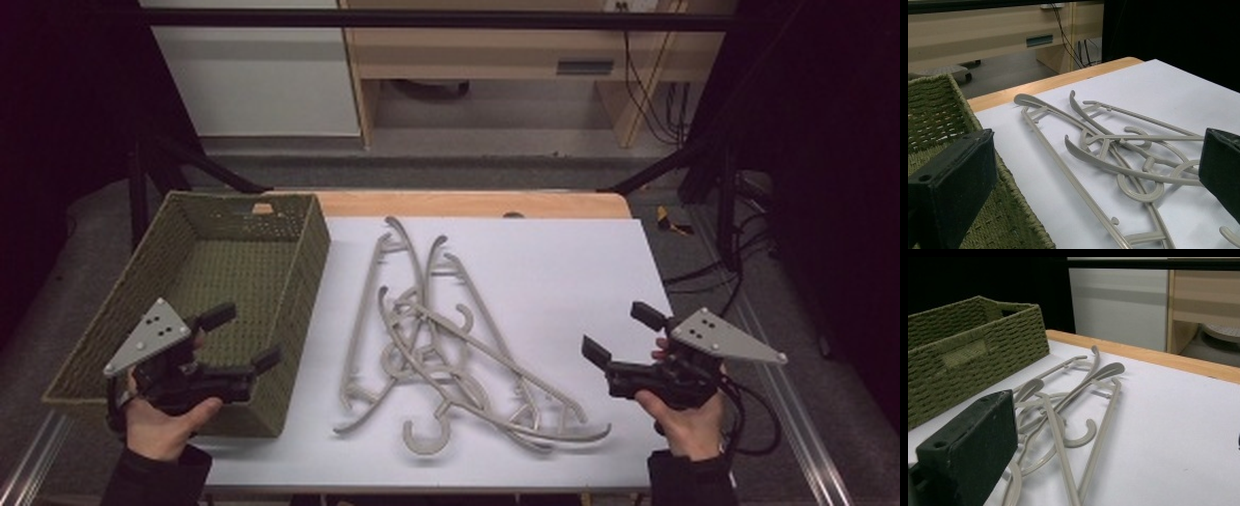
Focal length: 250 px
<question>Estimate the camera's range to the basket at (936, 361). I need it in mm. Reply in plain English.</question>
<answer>The depth of the basket at (936, 361) is 454 mm.</answer>
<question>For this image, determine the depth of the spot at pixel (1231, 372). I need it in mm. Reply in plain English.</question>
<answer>The distance from the camera to the spot at pixel (1231, 372) is 467 mm.</answer>
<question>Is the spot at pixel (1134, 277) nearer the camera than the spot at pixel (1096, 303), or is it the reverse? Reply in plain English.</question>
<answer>Looking at the spot at pixel (1134, 277) and the spot at pixel (1096, 303), the camera sits closer to the spot at pixel (1134, 277).</answer>
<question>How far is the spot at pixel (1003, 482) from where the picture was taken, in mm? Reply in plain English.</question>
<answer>Measured from the camera, the spot at pixel (1003, 482) is 327 mm away.</answer>
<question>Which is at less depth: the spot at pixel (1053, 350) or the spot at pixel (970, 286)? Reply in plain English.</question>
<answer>Checking the spot at pixel (1053, 350) against the spot at pixel (970, 286), the one with less depth is the spot at pixel (1053, 350).</answer>
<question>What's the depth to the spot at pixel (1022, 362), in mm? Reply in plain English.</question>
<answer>Measured from the camera, the spot at pixel (1022, 362) is 582 mm away.</answer>
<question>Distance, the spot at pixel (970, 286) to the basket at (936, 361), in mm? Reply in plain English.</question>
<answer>Measured point to point, the spot at pixel (970, 286) and the basket at (936, 361) are 874 mm apart.</answer>
